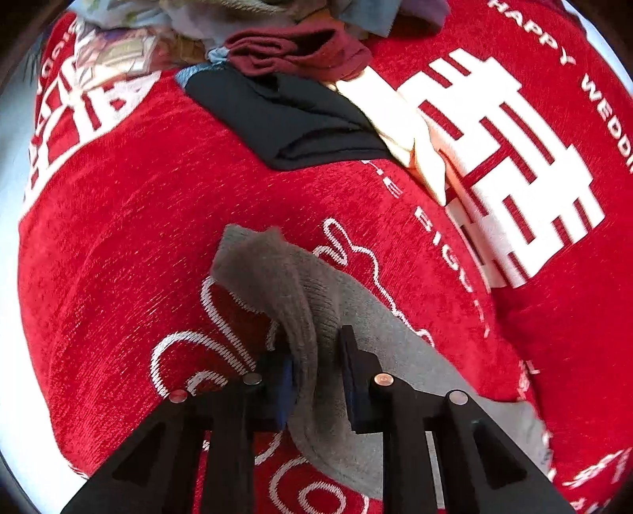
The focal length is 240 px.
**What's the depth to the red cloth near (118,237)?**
Approximately 100mm.

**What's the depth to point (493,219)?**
Approximately 281mm.

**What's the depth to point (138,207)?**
Approximately 111mm.

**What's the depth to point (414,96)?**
Approximately 277mm.

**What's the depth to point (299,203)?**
Approximately 167mm.

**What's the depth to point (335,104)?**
Approximately 200mm.

